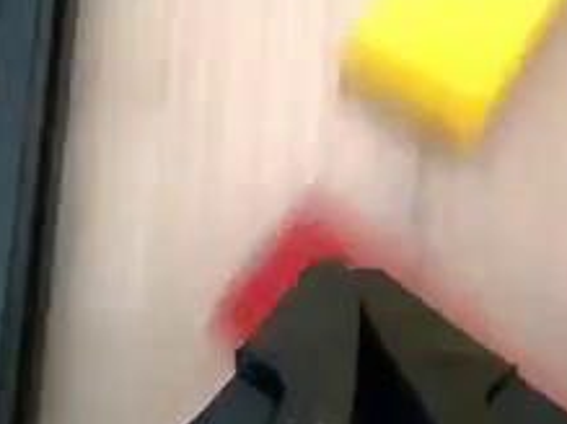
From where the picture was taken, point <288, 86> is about 14.6 centimeters away.
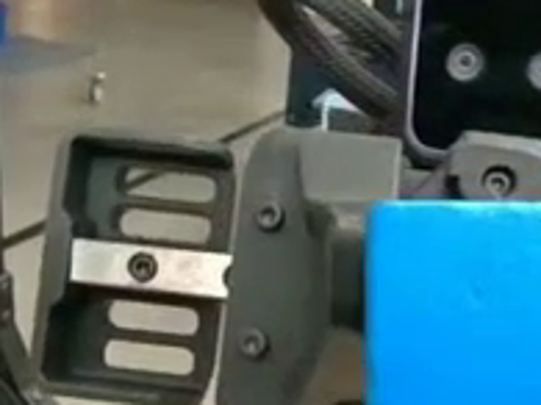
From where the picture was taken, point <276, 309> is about 16.9 centimeters away.
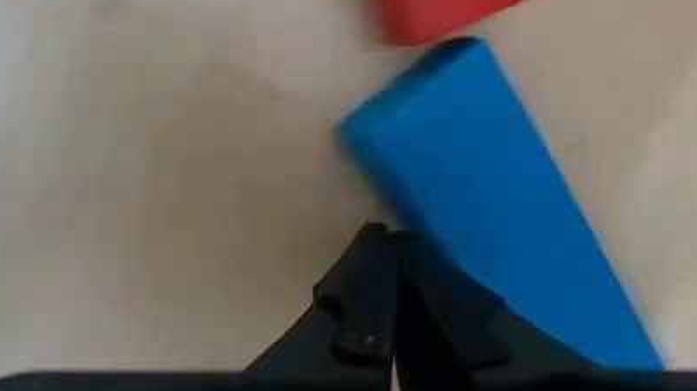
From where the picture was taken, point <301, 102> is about 10.0 centimeters away.
